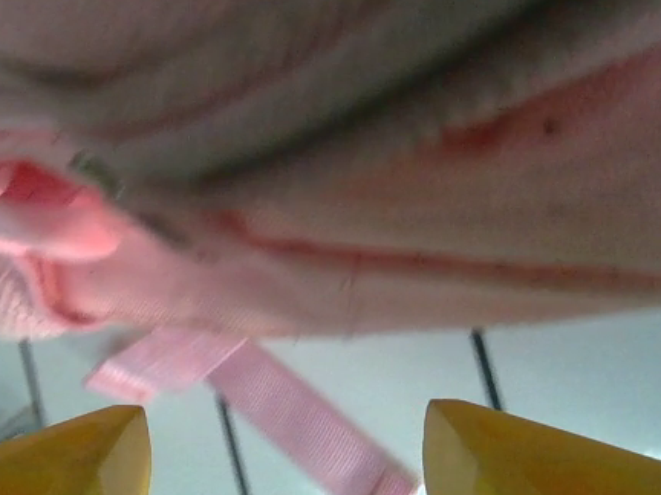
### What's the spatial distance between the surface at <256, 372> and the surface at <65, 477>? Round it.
6 inches

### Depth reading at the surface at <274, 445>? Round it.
9 inches

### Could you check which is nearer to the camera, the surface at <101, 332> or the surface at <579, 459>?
the surface at <579, 459>

